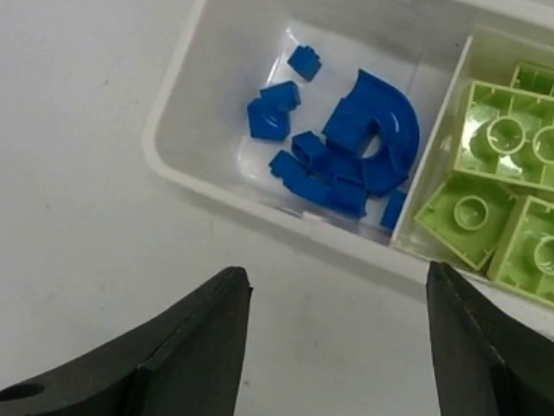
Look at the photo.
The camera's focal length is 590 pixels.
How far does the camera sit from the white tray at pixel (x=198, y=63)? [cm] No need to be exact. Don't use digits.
Twenty-three centimetres
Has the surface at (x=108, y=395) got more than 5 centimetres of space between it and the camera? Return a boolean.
True
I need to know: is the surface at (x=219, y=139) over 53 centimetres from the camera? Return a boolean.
False
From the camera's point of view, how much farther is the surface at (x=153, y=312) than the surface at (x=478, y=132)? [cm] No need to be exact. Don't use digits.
Nine centimetres
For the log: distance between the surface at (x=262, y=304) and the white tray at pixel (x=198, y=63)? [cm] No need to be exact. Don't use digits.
Eleven centimetres
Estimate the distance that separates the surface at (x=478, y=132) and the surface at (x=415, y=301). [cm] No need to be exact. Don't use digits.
Eight centimetres
